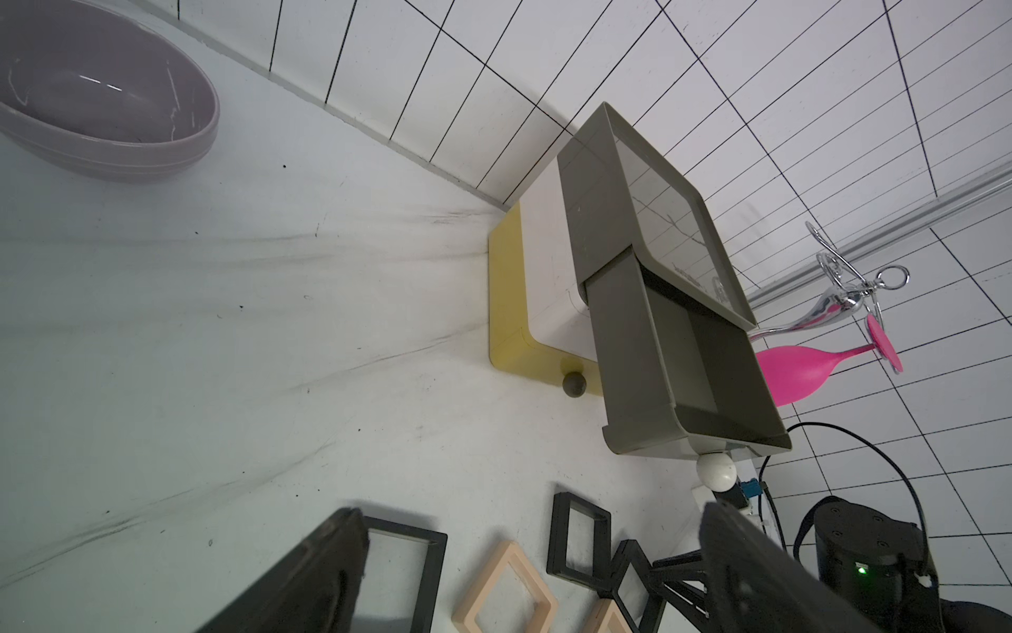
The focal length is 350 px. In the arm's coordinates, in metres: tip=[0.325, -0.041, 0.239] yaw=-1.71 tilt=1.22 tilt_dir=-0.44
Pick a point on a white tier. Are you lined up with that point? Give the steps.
White tier: pixel (548, 274)
Where the gripper would land if it went straight down: (309, 567)
Offset right in the picture ≈ 0.114 m
Offset up in the picture ≈ 0.224 m
Picture right, in the arm's axes = (cos(yaw), sin(yaw)) = (cos(-1.71), sin(-1.71)) = (-0.139, -0.990)
Picture up, in the arm's axes = (-sin(yaw), cos(yaw)) = (0.990, -0.139)
Move = offset right · picture right + offset up · picture up = 0.114 · (-0.139, -0.990) + 0.224 · (0.990, -0.139) = (0.206, -0.144) m
Goal = tip + move = (0.325, -0.041) + (0.206, -0.144) = (0.531, -0.185) m
Distance to move = √(0.206² + (-0.144)²) = 0.251 m
Lined up (within 0.02 m)? 0.251 ≥ 0.02, so no
